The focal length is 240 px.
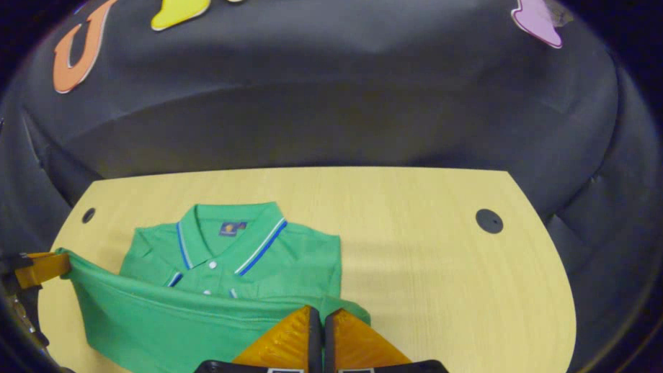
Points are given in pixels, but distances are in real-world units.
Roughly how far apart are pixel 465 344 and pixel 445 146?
36.4 cm

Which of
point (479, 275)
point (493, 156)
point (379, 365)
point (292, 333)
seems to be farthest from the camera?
point (493, 156)

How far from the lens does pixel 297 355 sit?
0.240 feet

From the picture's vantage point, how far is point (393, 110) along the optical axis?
342mm

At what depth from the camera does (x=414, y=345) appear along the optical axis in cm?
17.9

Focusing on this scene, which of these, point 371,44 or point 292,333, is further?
point 371,44

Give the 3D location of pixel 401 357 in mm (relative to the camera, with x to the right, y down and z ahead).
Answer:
(32, 82, 71)

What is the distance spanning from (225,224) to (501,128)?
0.522m

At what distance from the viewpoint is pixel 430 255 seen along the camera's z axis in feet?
0.911

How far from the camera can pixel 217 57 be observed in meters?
0.263

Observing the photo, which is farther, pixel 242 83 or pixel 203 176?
pixel 203 176

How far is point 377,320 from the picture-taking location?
20.9 centimetres

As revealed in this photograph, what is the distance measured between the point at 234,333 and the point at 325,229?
19.7cm

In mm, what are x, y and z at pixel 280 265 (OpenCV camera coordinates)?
(-63, 111, 268)

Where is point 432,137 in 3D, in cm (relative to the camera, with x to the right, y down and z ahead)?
(17.8, -10.2, 37.7)

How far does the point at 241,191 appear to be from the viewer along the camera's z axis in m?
0.382

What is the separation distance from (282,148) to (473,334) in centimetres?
43.1

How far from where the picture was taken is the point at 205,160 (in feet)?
1.348

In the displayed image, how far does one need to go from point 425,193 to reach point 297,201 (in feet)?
0.707

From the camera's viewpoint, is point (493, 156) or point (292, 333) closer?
point (292, 333)

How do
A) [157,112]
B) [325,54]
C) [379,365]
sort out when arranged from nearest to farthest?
[379,365]
[325,54]
[157,112]

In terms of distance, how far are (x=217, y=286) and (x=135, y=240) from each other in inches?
7.72

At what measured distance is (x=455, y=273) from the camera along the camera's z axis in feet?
0.823
